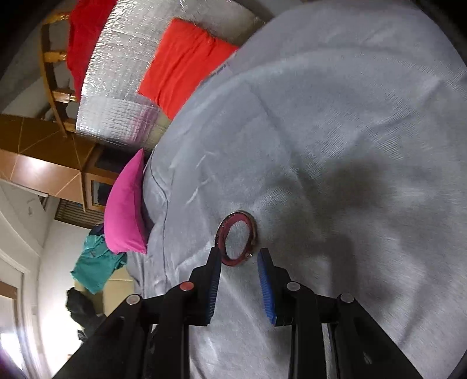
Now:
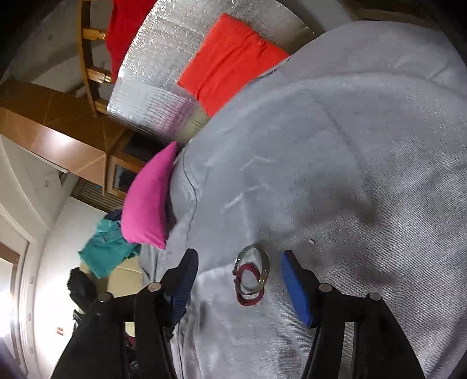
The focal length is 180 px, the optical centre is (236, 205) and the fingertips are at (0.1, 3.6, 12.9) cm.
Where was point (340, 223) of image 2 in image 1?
[270, 200]
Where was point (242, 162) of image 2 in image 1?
[197, 159]
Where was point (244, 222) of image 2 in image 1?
[201, 213]
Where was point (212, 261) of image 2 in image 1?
[181, 255]
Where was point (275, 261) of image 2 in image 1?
[225, 243]
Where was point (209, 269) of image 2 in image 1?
[181, 263]
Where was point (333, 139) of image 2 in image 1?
[264, 123]
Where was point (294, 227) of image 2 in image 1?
[236, 211]
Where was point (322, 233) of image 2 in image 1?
[257, 212]
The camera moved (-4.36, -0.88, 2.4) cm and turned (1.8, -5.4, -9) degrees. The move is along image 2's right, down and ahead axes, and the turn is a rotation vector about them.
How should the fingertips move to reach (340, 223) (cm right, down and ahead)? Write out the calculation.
Same point in image 1: (270, 200)
Lens distortion: too large to triangulate
Depth by eye ≈ 13.9 cm
Right of the camera ≈ 9.1 cm
Down from the camera ≈ 1.6 cm
Offset = (right, down, depth) - fingertips = (9.1, 1.6, 13.9) - (0.1, 3.6, 12.9) = (9.0, -2.0, 1.0) cm
Between the fingers? no
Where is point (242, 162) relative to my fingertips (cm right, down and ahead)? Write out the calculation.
Same point in image 1: (197, 159)
Lens distortion: too large to triangulate
Depth by eye ≈ 34.7 cm
Right of the camera ≈ 1.1 cm
Down from the camera ≈ -8.6 cm
Offset = (right, down, depth) - fingertips = (1.1, -8.6, 34.7) - (0.1, 3.6, 12.9) = (1.0, -12.2, 21.8) cm
Between the fingers? no
